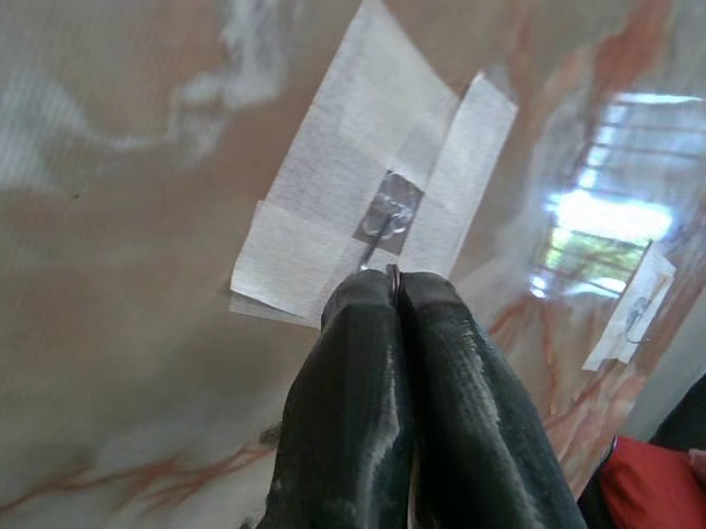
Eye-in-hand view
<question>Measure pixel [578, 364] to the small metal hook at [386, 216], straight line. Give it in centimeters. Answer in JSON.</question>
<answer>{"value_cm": 25.7}</answer>
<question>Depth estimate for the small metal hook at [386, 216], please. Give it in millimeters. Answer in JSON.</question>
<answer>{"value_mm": 142}</answer>
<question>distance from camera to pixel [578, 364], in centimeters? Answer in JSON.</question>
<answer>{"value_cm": 32.5}</answer>
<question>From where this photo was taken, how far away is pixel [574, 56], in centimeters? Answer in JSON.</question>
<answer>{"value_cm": 17.0}</answer>
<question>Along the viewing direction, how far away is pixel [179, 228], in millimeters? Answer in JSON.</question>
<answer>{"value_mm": 104}</answer>
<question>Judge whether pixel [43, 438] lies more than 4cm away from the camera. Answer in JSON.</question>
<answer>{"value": true}</answer>
